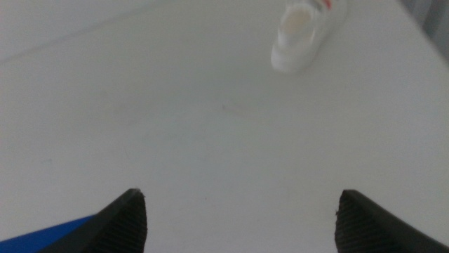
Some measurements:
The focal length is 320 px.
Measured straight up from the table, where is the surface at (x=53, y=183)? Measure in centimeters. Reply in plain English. It's 0.0 cm up.
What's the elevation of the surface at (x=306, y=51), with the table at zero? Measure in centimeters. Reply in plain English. It's 2.0 cm up.
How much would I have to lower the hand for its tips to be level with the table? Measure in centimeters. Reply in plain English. I'd estimate 18.0 cm.
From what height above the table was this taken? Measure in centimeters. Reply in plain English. The camera is at 29.7 cm.
